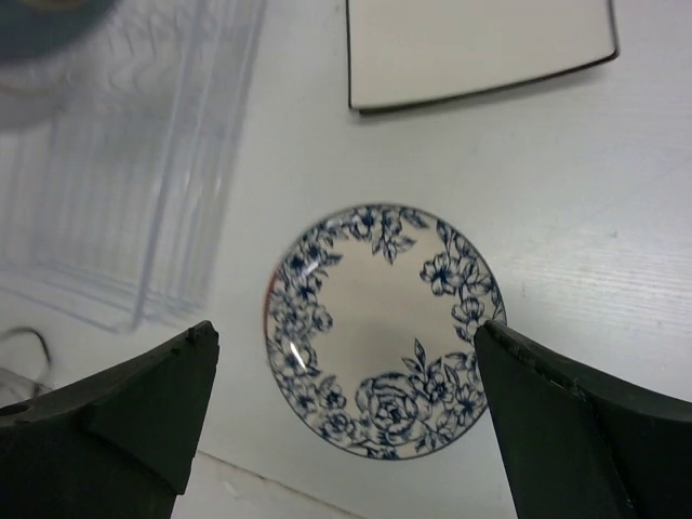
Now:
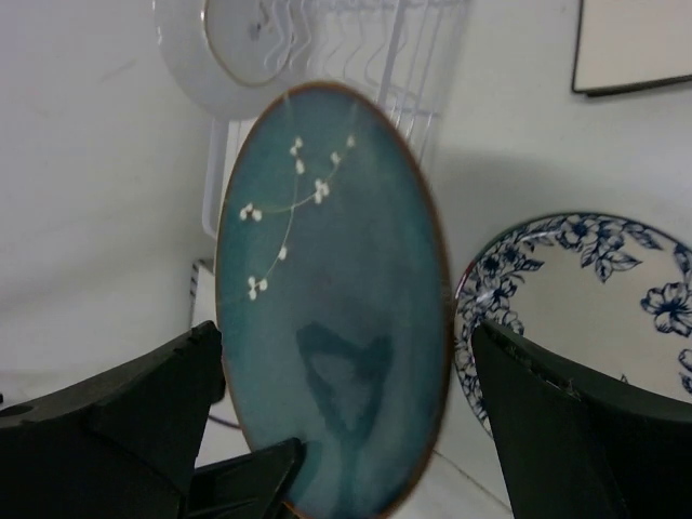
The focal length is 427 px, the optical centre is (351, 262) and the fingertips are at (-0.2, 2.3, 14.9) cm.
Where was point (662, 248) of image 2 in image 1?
[428, 226]
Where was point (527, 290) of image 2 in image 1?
[331, 283]
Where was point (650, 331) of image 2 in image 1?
[429, 297]
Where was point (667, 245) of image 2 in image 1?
[431, 223]
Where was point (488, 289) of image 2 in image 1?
[296, 288]
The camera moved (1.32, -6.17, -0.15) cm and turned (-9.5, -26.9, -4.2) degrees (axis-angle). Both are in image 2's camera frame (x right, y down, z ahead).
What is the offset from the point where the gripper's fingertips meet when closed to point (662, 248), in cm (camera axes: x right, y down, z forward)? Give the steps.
Same point in image 1: (428, 226)
Lens distortion: small
Corrected for the turn = (428, 226) rotated by (9.5, 26.9, 4.2) degrees = (688, 150)
Disparity in y = 150 - 248 = -98 px
Pixels from centre = 150 - 262 = -112 px
Depth = (focal length · move down - pixels from centre · move ahead) / disparity = (427 · (-6.17) - (-112) · (-0.15)) / (-98) = (-2634.59 - 16.8) / (-98) = -2651.39 / (-98) = 27.1 cm
Right of the camera ≈ 20.1 cm
Down from the camera ≈ -0.9 cm
From the fingertips = (right, down, depth) - fingertips = (20.1, -0.9, 27.1) - (-0.2, 2.3, 14.9) = (20.3, -3.2, 12.2) cm
Between the fingers? no
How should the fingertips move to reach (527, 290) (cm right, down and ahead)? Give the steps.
Same point in image 1: (331, 283)
Lens distortion: small
Corrected for the turn = (331, 283) rotated by (9.5, 26.9, 4.2) degrees = (545, 216)
Disparity in y = 216 - 290 = -74 px
Pixels from centre = 216 - 262 = -46 px
Depth = (focal length · move down - pixels from centre · move ahead) / disparity = (427 · (-6.17) - (-46) · (-0.15)) / (-74) = (-2634.59 - 6.9) / (-74) = -2641.49 / (-74) = 35.7 cm
Right of the camera = (x - centre x) · depth / focal length = (527 - 351) · 35.7 / 427 = 14.7 cm
Down from the camera = (y - centre y) · depth / focal length = (290 - 262) · 35.7 / 427 = 2.3 cm
From the fingertips = (right, down, depth) - fingertips = (14.7, 2.3, 35.7) - (-0.2, 2.3, 14.9) = (14.9, 0.0, 20.8) cm
Between the fingers? no
